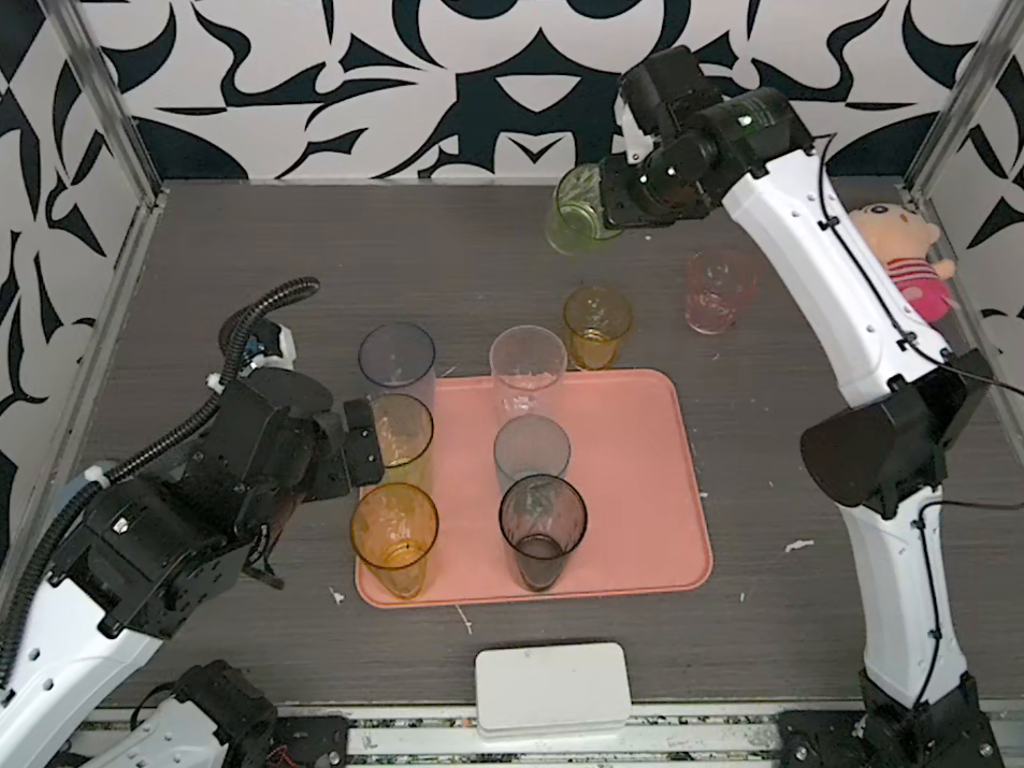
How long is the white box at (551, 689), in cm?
14.7
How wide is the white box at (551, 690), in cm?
7.7
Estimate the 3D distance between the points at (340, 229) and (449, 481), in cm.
46.0
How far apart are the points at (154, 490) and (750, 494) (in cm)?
67.1
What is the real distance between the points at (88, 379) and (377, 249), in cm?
44.0
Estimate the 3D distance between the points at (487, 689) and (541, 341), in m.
0.344
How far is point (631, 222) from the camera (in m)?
0.769
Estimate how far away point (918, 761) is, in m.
0.659
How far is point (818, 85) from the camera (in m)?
1.165
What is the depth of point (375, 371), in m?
0.885
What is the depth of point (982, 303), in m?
1.156
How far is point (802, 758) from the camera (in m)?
0.749
